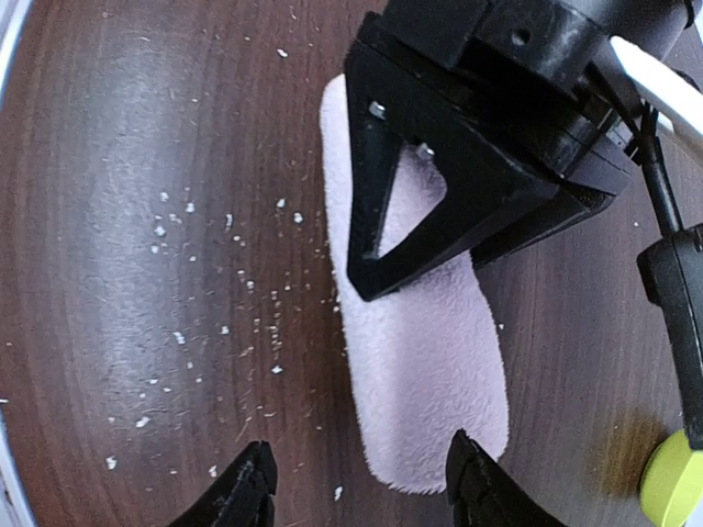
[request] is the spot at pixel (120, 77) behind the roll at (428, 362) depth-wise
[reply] yes
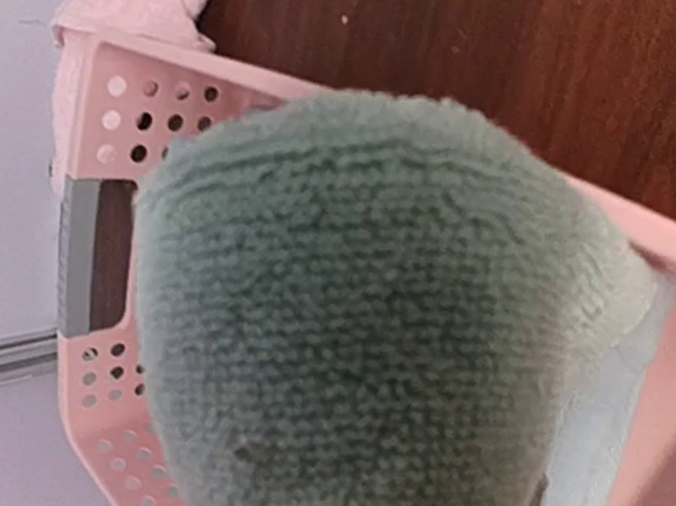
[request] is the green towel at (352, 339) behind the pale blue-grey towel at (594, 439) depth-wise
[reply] no
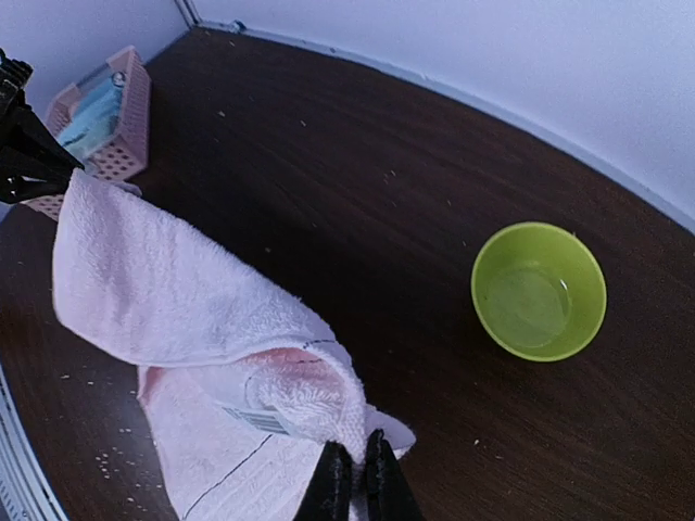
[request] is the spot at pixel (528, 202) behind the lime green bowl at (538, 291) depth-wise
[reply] yes
